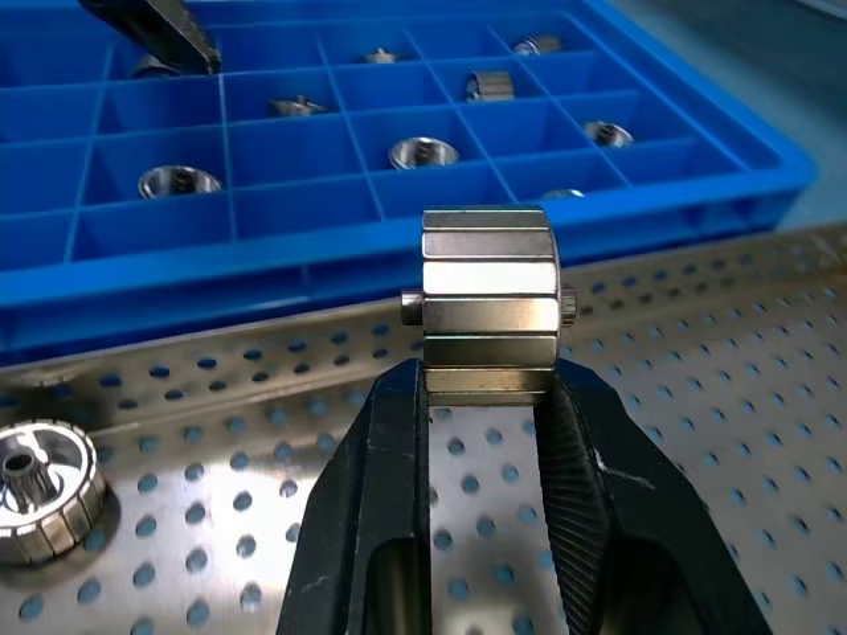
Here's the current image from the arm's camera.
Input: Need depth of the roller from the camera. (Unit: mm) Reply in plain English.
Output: I'd estimate 89 mm.
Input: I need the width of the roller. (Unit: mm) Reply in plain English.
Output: Best guess: 32 mm.
